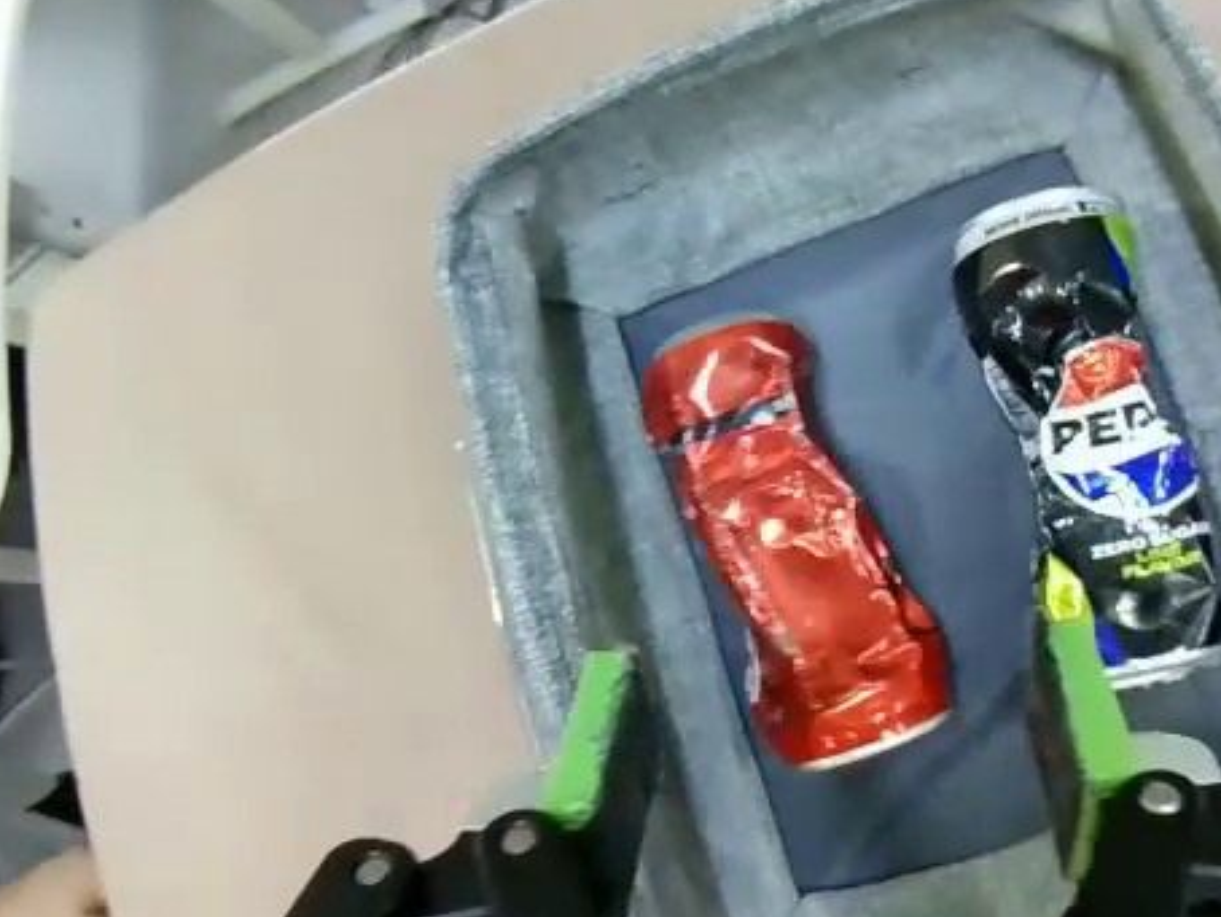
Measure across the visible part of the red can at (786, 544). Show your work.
Real size ≈ 4.8 cm
Opposite edges: (711, 572), (870, 514)
Apparent size = sqrt((870 - 711)^2 + (572 - 514)^2) = 169 px
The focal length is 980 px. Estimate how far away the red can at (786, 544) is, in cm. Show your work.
Depth = focal length * real size / apparent size = 980 * 4.8 / 169 = 27.8 cm
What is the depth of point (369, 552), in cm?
36.0
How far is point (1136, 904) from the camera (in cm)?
7.6
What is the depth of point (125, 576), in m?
0.404
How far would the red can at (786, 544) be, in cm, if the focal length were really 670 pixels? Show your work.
Depth = focal length * real size / apparent size = 670 * 4.8 / 169 = 19.0 cm
